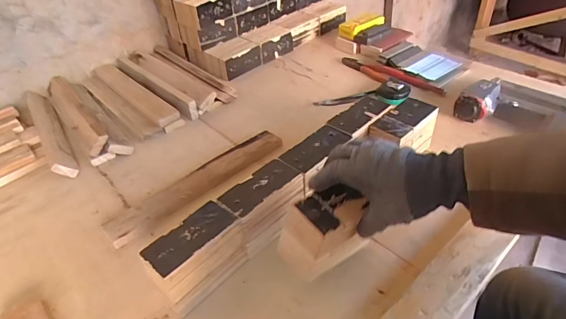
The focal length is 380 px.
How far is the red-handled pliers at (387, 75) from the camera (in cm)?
91.7
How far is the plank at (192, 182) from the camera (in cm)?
67.5
